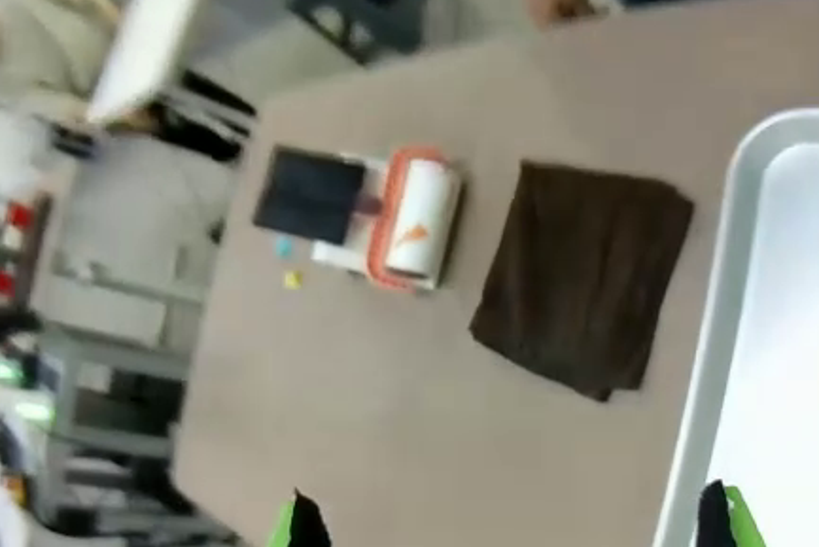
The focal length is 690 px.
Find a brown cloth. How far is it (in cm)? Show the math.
Location: (591, 241)
Endpoints: (548, 378), (613, 174)
Size in pixels = √((613 − 548)² + (378 − 174)²) = 214 px
Real size ≈ 16.6 cm
Depth = focal length × real size ÷ size in pixels = 690 × 16.6 ÷ 214 = 53.5 cm
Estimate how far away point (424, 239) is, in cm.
61.1
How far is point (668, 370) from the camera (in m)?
0.472
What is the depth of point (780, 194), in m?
0.440
